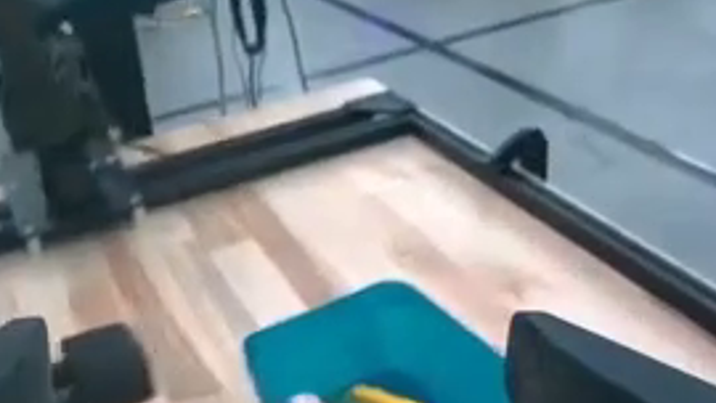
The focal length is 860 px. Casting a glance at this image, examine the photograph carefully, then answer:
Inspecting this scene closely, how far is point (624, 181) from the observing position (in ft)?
8.837

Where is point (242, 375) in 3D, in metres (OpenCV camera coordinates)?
(-0.086, 0.126, 0.621)

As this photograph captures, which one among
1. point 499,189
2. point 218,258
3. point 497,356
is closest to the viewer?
point 497,356

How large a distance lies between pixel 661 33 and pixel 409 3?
1.170 meters

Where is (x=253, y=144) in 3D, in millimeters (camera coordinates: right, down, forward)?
(-118, -63, 940)

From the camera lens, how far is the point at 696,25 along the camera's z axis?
3761 millimetres

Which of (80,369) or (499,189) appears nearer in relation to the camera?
(80,369)

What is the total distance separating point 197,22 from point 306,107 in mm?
2912

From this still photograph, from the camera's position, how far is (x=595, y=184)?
2.705m

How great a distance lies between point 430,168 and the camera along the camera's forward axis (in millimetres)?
891

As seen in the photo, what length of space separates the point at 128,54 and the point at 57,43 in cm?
53.6

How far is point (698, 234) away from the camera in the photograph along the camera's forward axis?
2430mm

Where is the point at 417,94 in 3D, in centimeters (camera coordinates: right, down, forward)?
(20.8, -41.1, 338.5)

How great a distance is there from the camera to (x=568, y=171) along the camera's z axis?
9.128 feet

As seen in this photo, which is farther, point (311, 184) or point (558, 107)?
point (558, 107)

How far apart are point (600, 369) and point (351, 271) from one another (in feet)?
2.108

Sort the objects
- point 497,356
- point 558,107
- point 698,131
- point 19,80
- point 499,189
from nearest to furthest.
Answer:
point 497,356, point 19,80, point 499,189, point 698,131, point 558,107

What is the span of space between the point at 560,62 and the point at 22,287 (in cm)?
308.4

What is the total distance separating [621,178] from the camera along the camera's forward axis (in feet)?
8.894

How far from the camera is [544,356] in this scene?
105mm

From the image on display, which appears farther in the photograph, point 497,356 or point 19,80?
point 19,80

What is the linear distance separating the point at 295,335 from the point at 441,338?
0.307ft

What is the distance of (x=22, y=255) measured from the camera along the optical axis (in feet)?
2.571
